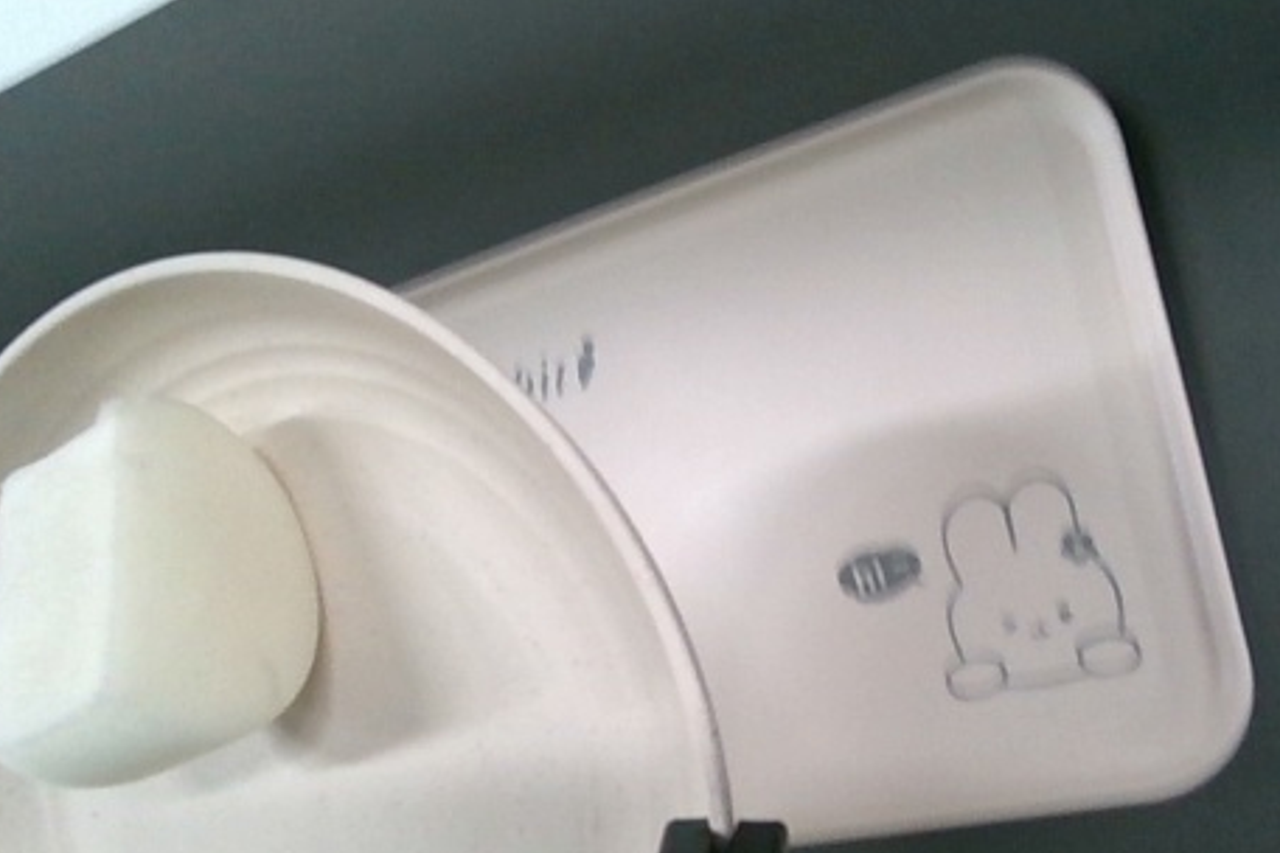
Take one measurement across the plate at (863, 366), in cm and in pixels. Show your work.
Actual size ≈ 22.6 cm
Edge pixels: (744, 158), (996, 819)
Size in pixels = sqrt((996 - 744)^2 + (819 - 158)^2) = 707 px
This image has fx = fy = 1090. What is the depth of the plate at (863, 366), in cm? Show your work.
Depth = focal length * actual size / size in pixels = 1090 * 22.6 / 707 = 34.8 cm
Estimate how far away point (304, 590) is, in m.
0.198
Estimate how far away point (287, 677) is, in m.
0.194
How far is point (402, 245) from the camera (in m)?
0.410
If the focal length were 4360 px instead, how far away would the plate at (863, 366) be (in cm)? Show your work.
Depth = focal length * actual size / size in pixels = 4360 * 22.6 / 707 = 139.4 cm
